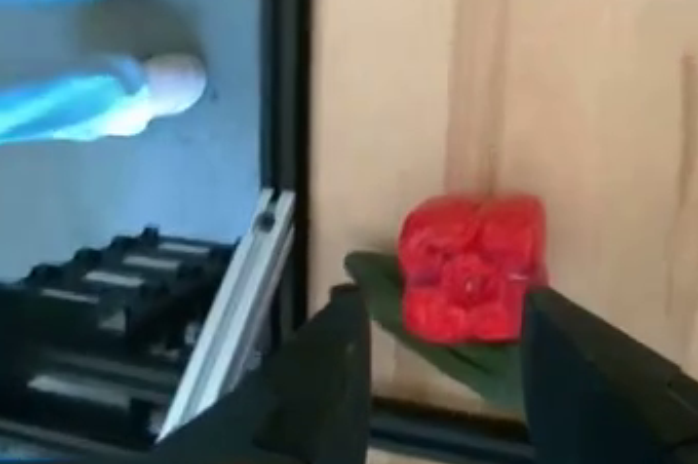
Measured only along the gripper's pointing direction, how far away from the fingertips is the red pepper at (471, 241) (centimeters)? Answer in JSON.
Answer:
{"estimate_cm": 13.1}
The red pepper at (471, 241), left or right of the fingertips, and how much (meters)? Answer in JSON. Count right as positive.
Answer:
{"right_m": 0.021}
